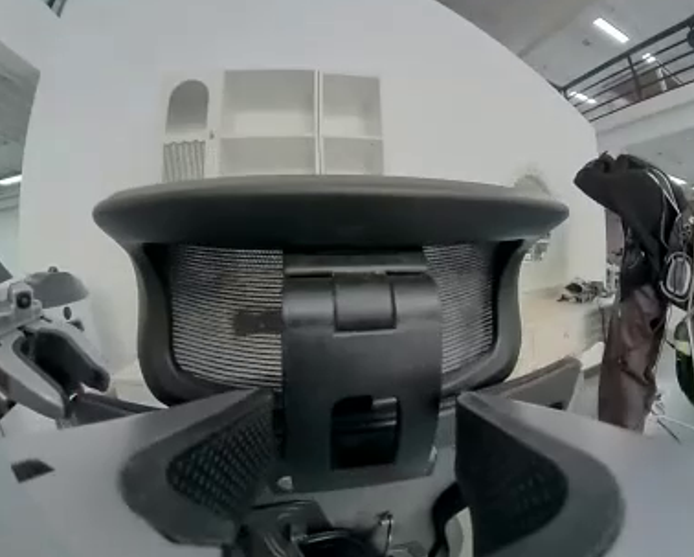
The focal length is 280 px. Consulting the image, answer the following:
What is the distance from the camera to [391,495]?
1.153ft

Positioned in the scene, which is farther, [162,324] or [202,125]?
[202,125]

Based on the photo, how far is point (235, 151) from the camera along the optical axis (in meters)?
1.087

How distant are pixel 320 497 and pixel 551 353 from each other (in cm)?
124.6

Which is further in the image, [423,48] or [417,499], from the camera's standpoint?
[423,48]

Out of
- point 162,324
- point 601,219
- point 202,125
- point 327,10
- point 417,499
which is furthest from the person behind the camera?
point 601,219

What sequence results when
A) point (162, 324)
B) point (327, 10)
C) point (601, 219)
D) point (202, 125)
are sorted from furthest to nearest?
point (601, 219) → point (327, 10) → point (202, 125) → point (162, 324)

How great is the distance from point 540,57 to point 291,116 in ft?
21.745

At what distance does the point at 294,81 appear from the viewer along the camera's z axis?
1069 mm

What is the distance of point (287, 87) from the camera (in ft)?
3.622

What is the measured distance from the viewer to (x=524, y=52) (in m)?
4.075

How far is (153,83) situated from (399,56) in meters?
1.328

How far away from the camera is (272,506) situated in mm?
312

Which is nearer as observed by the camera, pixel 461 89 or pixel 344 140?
pixel 344 140

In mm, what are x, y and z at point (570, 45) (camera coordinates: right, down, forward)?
(4597, -4819, 3553)

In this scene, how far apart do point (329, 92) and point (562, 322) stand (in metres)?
1.540

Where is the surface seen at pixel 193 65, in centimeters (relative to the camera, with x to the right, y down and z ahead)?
(-80.0, -106.2, 108.7)

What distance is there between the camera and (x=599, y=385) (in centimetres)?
105.6

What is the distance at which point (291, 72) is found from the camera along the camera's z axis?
101.4cm

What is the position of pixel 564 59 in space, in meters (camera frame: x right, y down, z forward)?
(4.784, -4.812, 4.000)

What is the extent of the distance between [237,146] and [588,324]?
1852 millimetres

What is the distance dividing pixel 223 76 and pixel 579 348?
2.079m

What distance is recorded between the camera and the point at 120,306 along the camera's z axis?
114.2 centimetres
